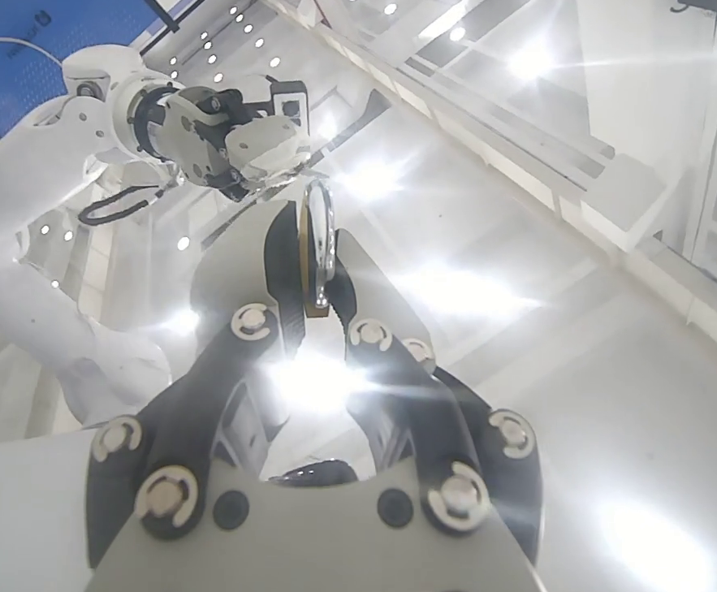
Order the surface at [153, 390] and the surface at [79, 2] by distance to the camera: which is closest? the surface at [153, 390]
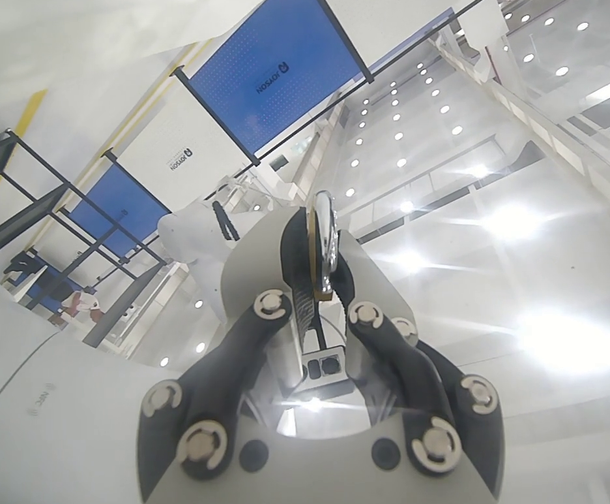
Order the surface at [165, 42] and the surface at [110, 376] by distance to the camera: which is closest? the surface at [165, 42]
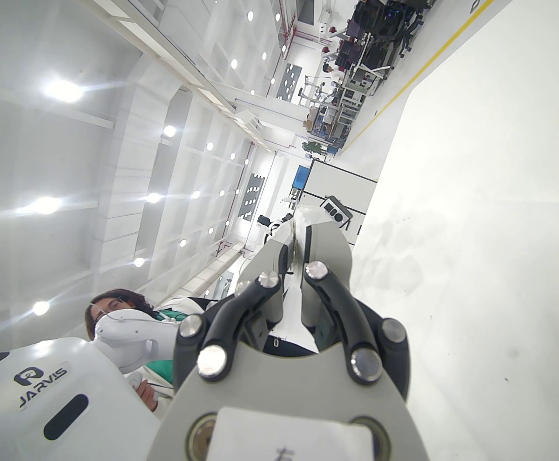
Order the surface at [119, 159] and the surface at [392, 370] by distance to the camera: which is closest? the surface at [392, 370]
